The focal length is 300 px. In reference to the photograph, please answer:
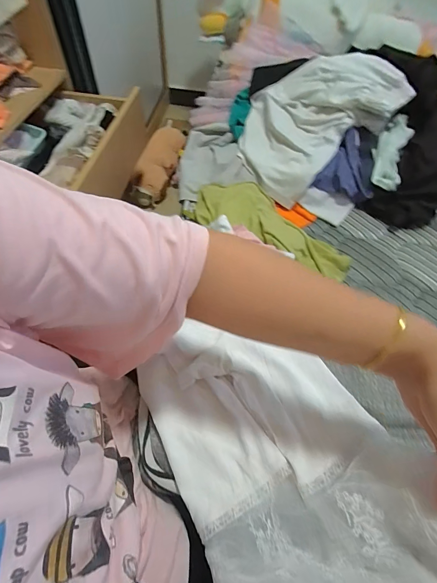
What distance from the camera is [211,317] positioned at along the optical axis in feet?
0.98

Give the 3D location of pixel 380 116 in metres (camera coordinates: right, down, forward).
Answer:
(0.339, -0.365, 0.622)

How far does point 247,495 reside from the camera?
350mm

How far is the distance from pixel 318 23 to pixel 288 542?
127.8 cm

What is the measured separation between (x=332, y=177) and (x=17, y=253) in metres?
0.61

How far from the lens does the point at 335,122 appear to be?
632 millimetres

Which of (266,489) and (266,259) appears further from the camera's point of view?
(266,489)

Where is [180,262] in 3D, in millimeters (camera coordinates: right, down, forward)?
(-32, -25, 253)

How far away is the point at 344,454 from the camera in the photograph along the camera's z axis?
1.147ft

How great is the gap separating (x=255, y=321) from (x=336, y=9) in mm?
1116

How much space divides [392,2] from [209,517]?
1.72m

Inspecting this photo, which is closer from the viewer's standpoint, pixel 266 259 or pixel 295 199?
pixel 266 259

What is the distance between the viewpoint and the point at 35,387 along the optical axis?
0.20 meters

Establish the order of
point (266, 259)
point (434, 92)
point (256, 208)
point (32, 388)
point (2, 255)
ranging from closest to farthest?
point (2, 255)
point (32, 388)
point (266, 259)
point (256, 208)
point (434, 92)

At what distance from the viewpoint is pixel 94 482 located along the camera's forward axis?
228mm

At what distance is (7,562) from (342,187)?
0.69 m

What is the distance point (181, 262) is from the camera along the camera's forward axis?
0.831 feet

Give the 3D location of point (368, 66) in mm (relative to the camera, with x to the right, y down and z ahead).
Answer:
(339, -510, 675)

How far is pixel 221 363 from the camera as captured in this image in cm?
42.7

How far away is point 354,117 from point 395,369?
592 mm

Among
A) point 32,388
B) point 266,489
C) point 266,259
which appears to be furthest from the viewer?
point 266,489

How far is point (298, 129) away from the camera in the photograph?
64.6 cm

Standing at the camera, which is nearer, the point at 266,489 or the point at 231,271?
the point at 231,271
